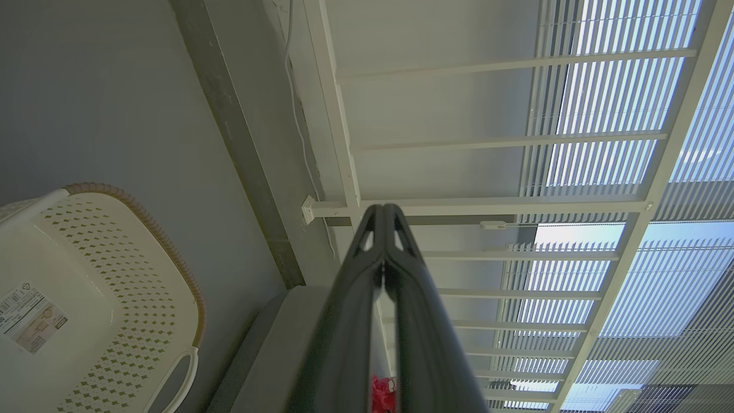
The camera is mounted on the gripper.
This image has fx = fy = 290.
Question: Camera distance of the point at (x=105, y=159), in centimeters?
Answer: Around 43.4 centimeters

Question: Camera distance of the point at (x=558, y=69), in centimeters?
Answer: Around 72.4 centimeters

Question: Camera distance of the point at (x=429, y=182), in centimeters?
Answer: Around 110.7 centimeters

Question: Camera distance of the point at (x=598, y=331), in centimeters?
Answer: Around 94.4 centimeters

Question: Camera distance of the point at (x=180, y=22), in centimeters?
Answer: Around 55.6 centimeters

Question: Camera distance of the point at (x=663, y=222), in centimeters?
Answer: Around 90.4 centimeters

